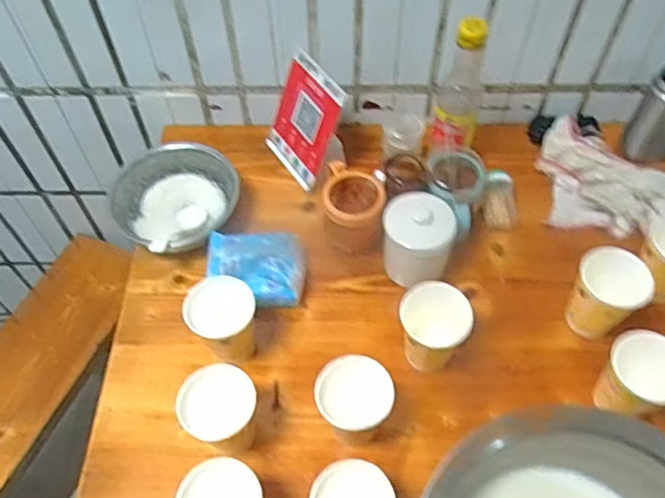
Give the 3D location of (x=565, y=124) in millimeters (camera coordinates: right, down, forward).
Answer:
(353, -188, 899)

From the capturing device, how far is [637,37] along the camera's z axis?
2.733ft

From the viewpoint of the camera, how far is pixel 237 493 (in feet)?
1.81

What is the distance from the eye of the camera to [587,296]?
691 millimetres

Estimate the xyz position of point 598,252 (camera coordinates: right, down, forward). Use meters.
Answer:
(0.310, 0.004, 0.692)

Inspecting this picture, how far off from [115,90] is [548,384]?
0.75 meters

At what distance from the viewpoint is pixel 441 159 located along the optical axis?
0.82 metres

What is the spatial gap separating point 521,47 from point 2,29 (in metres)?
0.74

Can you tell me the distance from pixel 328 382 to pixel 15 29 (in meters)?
0.68

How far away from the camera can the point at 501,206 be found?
2.776 ft

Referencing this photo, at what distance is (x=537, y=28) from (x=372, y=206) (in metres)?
0.34

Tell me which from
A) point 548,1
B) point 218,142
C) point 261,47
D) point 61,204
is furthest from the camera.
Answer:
point 61,204

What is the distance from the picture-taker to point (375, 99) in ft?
3.05

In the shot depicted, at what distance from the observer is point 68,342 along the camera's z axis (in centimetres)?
110.9

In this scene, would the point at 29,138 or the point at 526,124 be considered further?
the point at 29,138

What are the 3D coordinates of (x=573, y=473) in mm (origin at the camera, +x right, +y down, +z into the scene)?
(245, 228, 604)

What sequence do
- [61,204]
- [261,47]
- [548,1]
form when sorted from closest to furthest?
1. [548,1]
2. [261,47]
3. [61,204]

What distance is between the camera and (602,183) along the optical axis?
84.3 centimetres

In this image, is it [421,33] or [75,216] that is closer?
[421,33]

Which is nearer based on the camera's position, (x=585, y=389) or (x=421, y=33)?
(x=585, y=389)

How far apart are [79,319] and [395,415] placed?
2.303 feet

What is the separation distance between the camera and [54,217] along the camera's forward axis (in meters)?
1.22

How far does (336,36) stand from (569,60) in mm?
340
